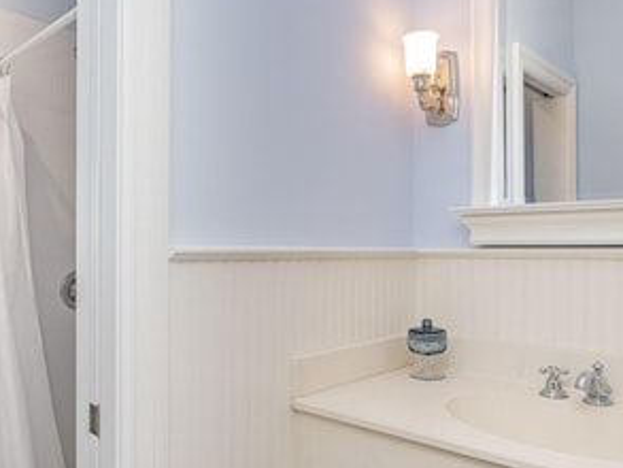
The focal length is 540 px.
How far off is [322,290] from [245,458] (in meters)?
0.43

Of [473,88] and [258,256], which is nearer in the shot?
[258,256]

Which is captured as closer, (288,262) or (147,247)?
(147,247)

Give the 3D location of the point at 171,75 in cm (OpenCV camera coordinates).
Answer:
(-28, -31, 106)

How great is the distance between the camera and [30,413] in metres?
1.89

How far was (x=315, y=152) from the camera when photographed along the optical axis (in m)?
1.37

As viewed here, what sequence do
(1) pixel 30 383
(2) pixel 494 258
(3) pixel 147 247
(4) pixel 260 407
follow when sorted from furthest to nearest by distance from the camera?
(1) pixel 30 383 > (2) pixel 494 258 > (4) pixel 260 407 > (3) pixel 147 247

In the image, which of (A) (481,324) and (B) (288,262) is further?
(A) (481,324)

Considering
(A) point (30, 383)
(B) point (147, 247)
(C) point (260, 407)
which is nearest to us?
(B) point (147, 247)

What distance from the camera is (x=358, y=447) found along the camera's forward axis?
1.13m

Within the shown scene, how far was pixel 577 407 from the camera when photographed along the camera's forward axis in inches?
50.3

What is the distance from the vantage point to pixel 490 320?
1.53 m

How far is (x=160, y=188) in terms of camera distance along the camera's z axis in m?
1.02

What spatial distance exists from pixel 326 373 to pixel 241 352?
0.28 m

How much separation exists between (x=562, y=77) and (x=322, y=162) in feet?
2.32

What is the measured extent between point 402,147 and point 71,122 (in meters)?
1.41

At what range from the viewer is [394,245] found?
163 centimetres

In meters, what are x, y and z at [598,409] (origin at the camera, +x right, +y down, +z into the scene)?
(0.67, 0.41, 1.25)

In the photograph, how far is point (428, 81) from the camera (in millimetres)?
1583

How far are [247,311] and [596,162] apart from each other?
973mm

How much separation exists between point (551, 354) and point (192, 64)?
114 cm

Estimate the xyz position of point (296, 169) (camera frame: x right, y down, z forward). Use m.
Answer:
(-0.04, -0.16, 1.32)

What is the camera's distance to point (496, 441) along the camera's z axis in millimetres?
979
